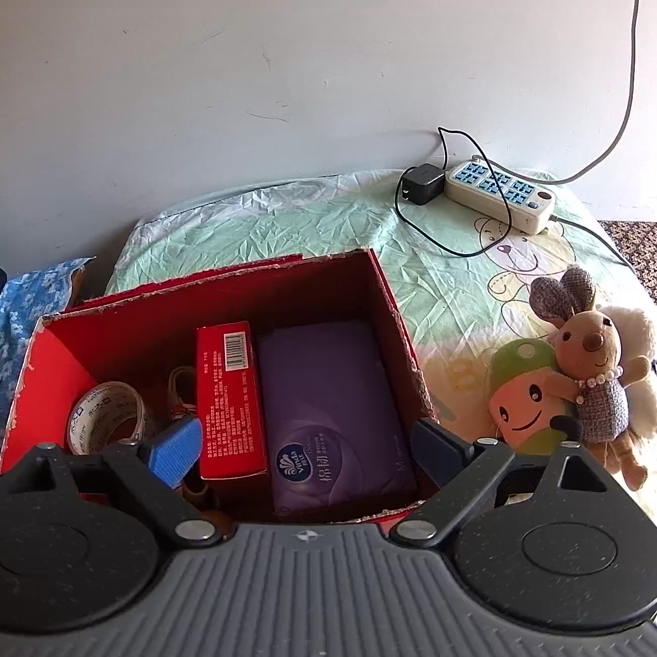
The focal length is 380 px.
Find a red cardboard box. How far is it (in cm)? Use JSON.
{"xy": [389, 297], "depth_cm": 24.7}
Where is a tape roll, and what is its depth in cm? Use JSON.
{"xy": [108, 421], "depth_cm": 33.1}
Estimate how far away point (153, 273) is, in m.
0.498
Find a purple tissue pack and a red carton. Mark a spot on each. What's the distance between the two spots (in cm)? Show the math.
Purple tissue pack: pixel (331, 409), depth ≈ 26.4 cm
Red carton: pixel (231, 400), depth ≈ 26.0 cm
Difference across the image ≈ 7.1 cm
Depth difference = 26.4 - 26.0 = 0.4 cm
Distance = √(difference across the image² + depth difference²) = √(7.1² + 0.4²) = 7.1 cm
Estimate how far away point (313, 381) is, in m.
0.281
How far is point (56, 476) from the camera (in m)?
0.062
